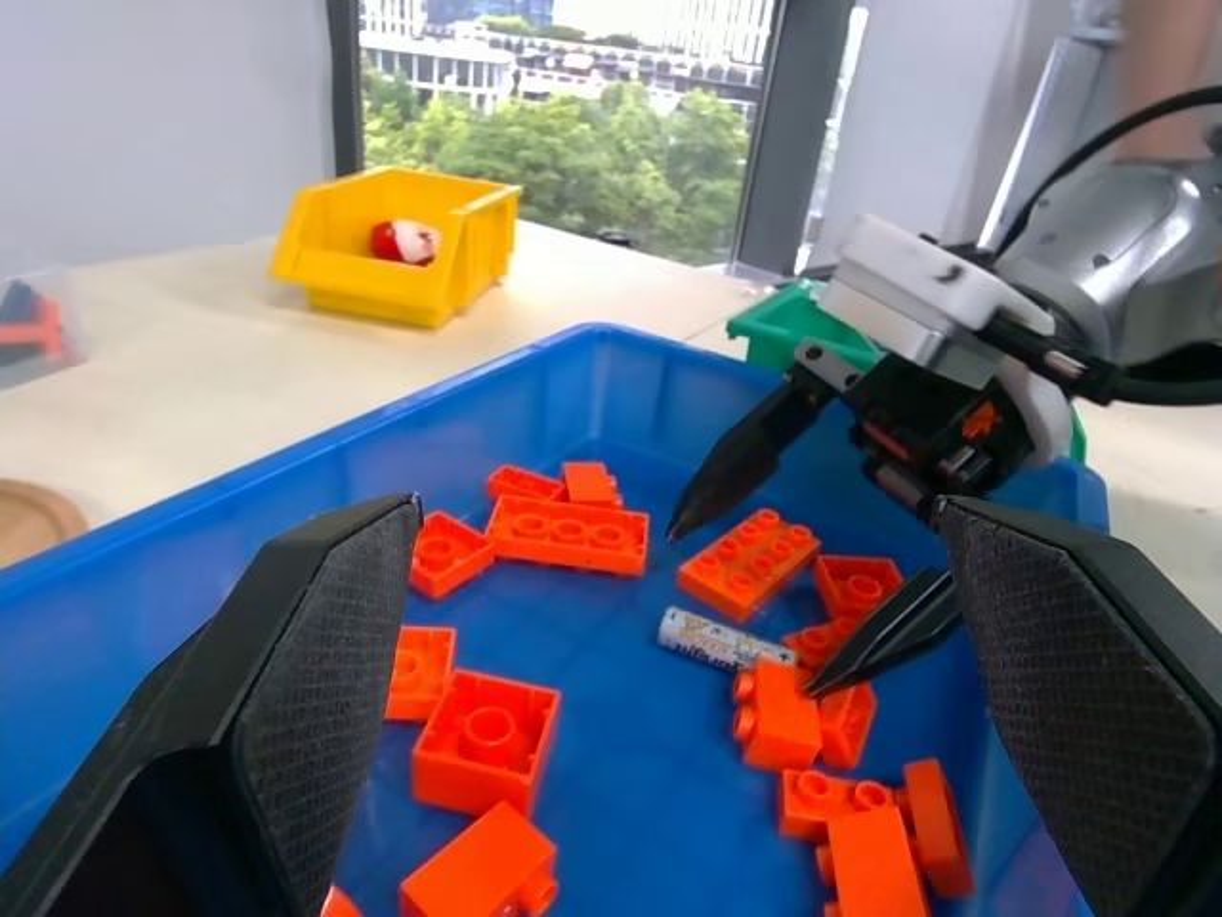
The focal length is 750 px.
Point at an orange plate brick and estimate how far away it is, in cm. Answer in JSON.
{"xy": [493, 870], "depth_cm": 17.0}
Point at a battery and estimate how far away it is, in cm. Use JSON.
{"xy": [718, 644], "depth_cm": 24.7}
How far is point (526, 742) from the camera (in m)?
0.20
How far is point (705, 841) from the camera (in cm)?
19.6
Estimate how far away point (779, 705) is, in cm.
22.1
